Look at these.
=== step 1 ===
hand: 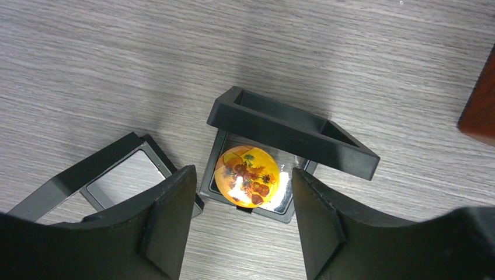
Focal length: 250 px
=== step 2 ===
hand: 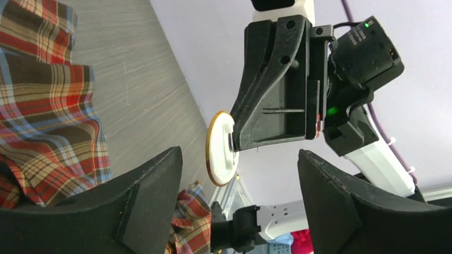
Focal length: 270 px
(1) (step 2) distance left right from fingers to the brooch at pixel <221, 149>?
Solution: 9mm left, roughly.
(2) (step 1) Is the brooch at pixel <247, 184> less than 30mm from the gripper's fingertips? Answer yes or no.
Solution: Yes.
